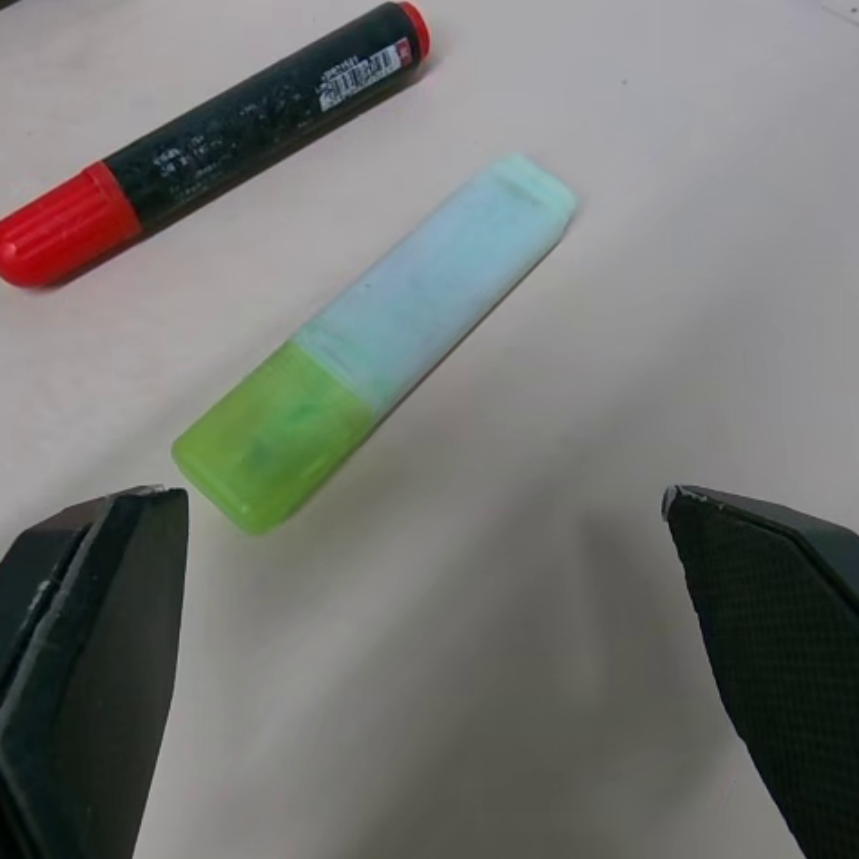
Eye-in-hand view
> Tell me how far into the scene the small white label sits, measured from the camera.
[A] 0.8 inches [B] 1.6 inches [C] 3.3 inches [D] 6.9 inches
[D] 6.9 inches
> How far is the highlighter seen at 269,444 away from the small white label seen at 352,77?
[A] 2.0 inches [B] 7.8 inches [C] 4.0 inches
[C] 4.0 inches
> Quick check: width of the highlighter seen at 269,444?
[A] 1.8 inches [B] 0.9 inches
[B] 0.9 inches
